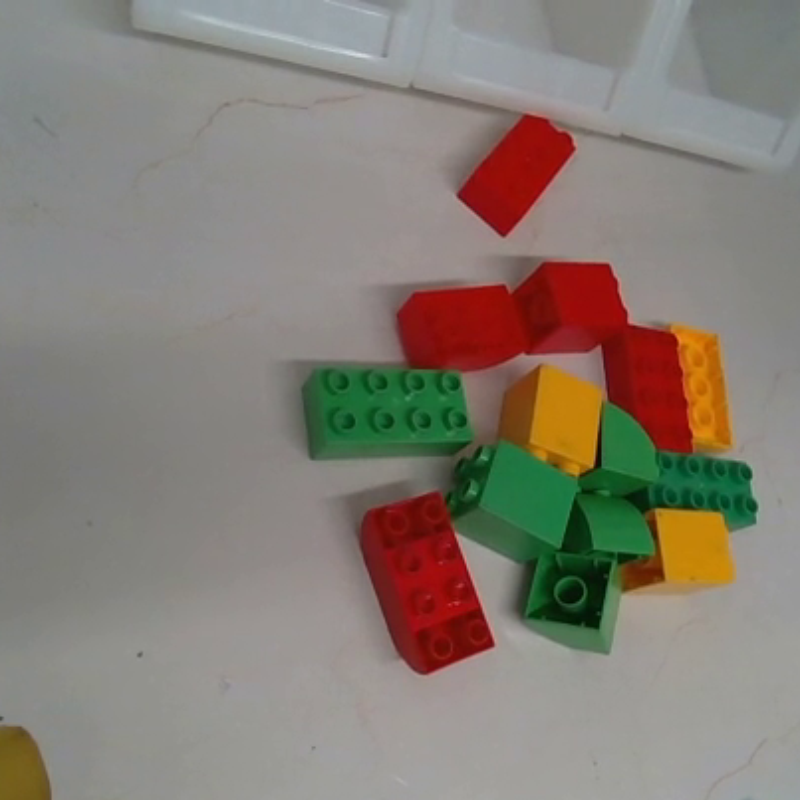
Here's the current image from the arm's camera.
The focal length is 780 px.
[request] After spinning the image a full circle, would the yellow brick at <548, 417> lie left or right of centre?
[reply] right
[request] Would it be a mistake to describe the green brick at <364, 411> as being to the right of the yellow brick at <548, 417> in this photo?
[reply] yes
